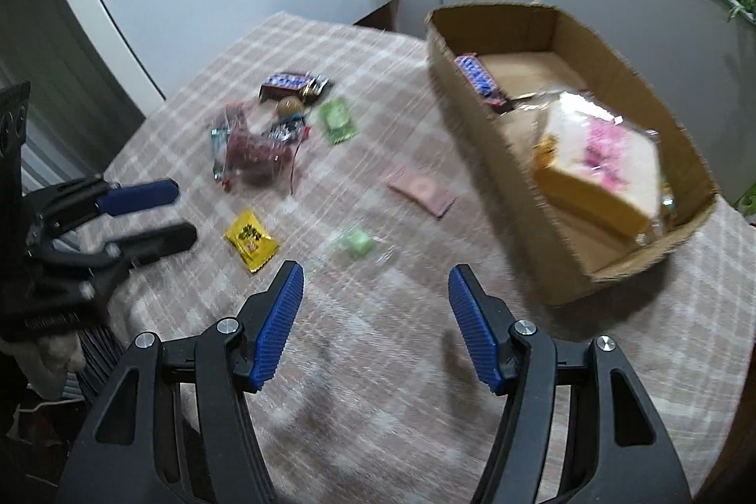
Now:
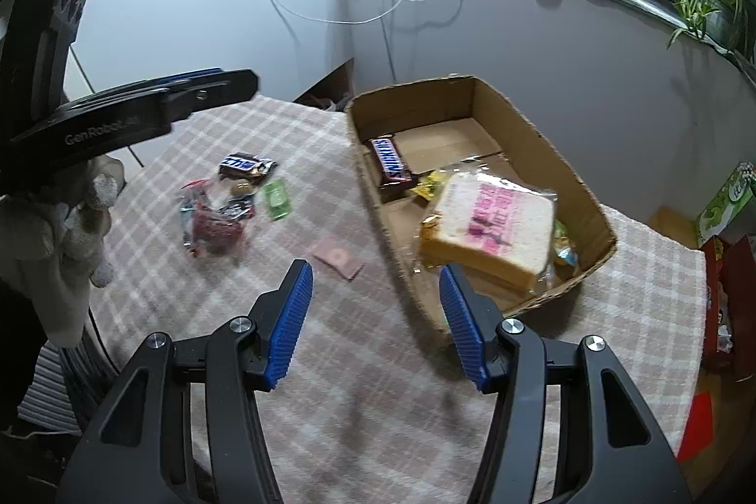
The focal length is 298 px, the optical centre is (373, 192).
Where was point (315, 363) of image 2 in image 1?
[395, 328]
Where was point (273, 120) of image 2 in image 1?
[324, 41]
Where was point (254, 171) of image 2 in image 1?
[305, 90]
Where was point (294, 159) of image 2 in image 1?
[354, 78]
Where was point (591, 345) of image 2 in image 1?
on the gripper
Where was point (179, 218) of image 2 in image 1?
[208, 146]
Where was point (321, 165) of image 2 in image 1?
[389, 85]
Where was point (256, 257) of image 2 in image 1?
[310, 189]
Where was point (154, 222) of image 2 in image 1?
[177, 155]
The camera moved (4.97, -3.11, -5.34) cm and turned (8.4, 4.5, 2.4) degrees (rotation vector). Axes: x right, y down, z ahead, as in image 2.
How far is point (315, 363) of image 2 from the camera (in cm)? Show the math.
In image 1: (395, 328)
Lens distortion: too large to triangulate
Depth by eye ≈ 20.2 cm
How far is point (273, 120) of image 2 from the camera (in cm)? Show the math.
In image 1: (324, 41)
Lens distortion: too large to triangulate
Depth by eye ≈ 40.7 cm
